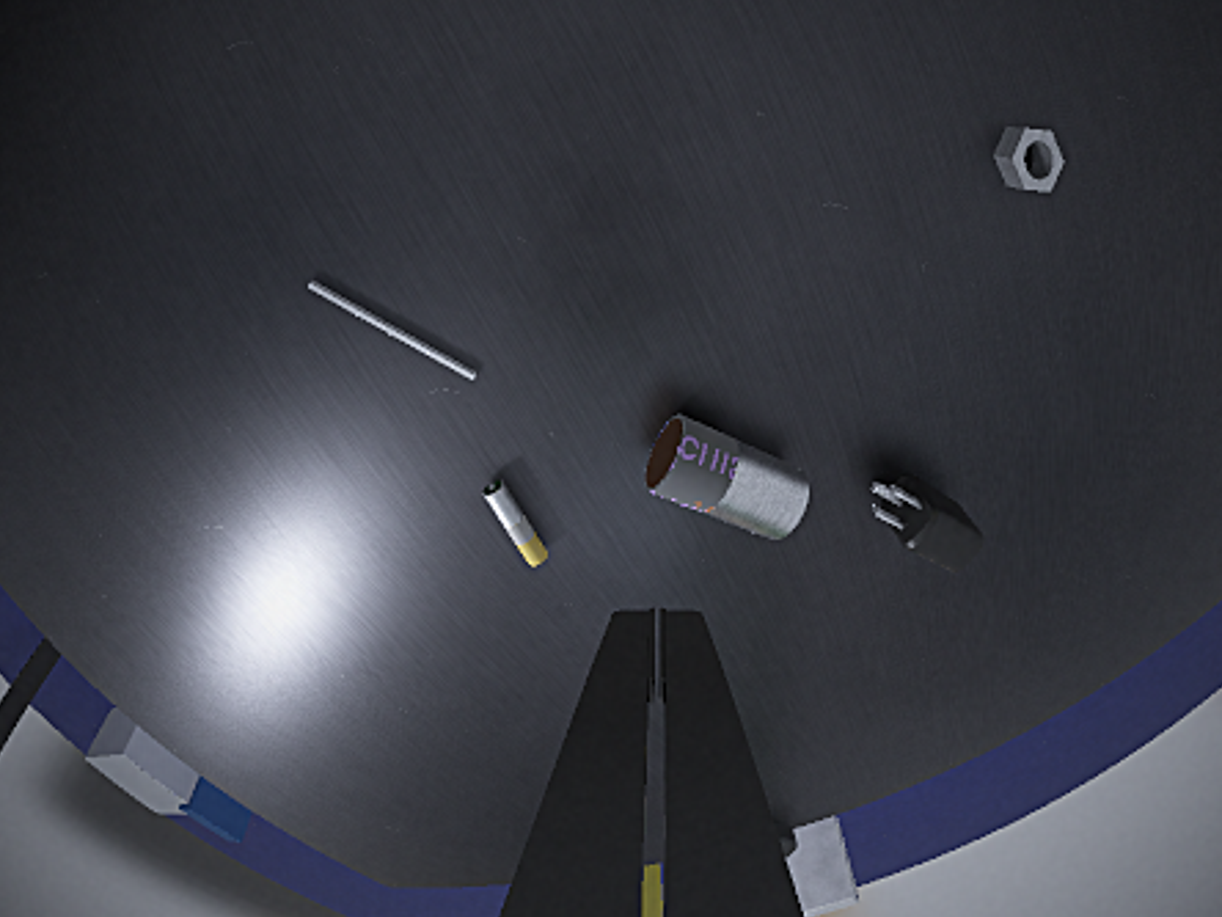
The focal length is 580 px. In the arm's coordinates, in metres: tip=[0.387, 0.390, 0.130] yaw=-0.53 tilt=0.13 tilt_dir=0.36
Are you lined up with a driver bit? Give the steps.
Driver bit: pixel (392, 329)
Where the gripper would land: (630, 364)
Gap right in the picture ≈ -0.093 m
Gap up in the picture ≈ 0.021 m
Picture right, in the arm's axes = (cos(yaw), sin(yaw)) = (cos(-0.53), sin(-0.53)) = (0.863, -0.506)
Picture up, in the arm's axes = (-sin(yaw), cos(yaw)) = (0.506, 0.863)
Move = gap right × picture right + gap up × picture up = -0.093 × (0.863, -0.506) + 0.021 × (0.506, 0.863) = (-0.070, 0.065) m
Target = tip + move = (0.387, 0.390) + (-0.070, 0.065) = (0.317, 0.455) m
Distance to move = √((-0.070)² + 0.065²) = 0.096 m
Lined up (within 0.02 m)? 0.096 ≥ 0.02, so no
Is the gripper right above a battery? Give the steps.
Battery: pixel (725, 477)
Where the gripper would land: (630, 364)
Gap right in the picture ≈ 0.035 m
Gap up in the picture ≈ -0.035 m
Picture right, in the arm's axes = (cos(yaw), sin(yaw)) = (cos(-0.53), sin(-0.53)) = (0.863, -0.506)
Picture up, in the arm's axes = (-sin(yaw), cos(yaw)) = (0.506, 0.863)
Move = gap right × picture right + gap up × picture up = 0.035 × (0.863, -0.506) + (-0.035) × (0.506, 0.863) = (0.012, -0.048) m
Target = tip + move = (0.387, 0.390) + (0.012, -0.048) = (0.399, 0.342) m
Distance to move = √(0.012² + (-0.048)²) = 0.049 m
Lined up (within 0.02 m)? 0.049 ≥ 0.02, so no
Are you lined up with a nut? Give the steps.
Nut: pixel (1041, 158)
Where the gripper would land: (630, 364)
Gap right in the picture ≈ 0.173 m
Gap up in the picture ≈ 0.096 m
Picture right, in the arm's axes = (cos(yaw), sin(yaw)) = (cos(-0.53), sin(-0.53)) = (0.863, -0.506)
Picture up, in the arm's axes = (-sin(yaw), cos(yaw)) = (0.506, 0.863)
Move = gap right × picture right + gap up × picture up = 0.173 × (0.863, -0.506) + 0.096 × (0.506, 0.863) = (0.198, -0.005) m
Target = tip + move = (0.387, 0.390) + (0.198, -0.005) = (0.585, 0.385) m
Distance to move = √(0.198² + (-0.005)²) = 0.198 m
Lined up (within 0.02 m)? 0.198 ≥ 0.02, so no
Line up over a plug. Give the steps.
Plug: pixel (928, 521)
Where the gripper would land: (630, 364)
Gap right in the picture ≈ 0.128 m
Gap up in the picture ≈ -0.062 m
Picture right, in the arm's axes = (cos(yaw), sin(yaw)) = (cos(-0.53), sin(-0.53)) = (0.863, -0.506)
Picture up, in the arm's axes = (-sin(yaw), cos(yaw)) = (0.506, 0.863)
Move = gap right × picture right + gap up × picture up = 0.128 × (0.863, -0.506) + (-0.062) × (0.506, 0.863) = (0.079, -0.118) m
Target = tip + move = (0.387, 0.390) + (0.079, -0.118) = (0.466, 0.272) m
Distance to move = √(0.079² + (-0.118)²) = 0.142 m
Lined up to begin with (within 0.02 m)? 0.142 ≥ 0.02, so no
